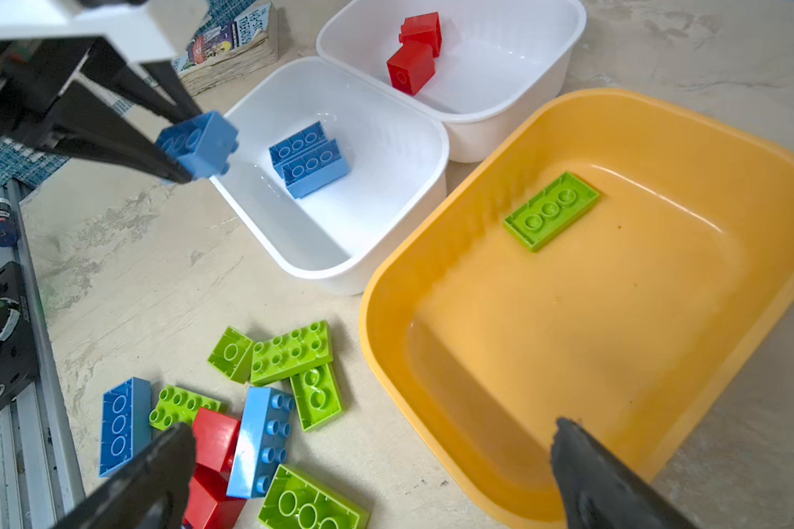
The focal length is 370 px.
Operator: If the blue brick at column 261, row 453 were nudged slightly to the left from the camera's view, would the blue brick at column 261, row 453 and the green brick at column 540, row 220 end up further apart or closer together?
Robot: Further apart
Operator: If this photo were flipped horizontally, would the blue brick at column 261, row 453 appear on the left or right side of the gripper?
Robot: Right
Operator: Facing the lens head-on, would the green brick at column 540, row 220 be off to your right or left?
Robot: Left
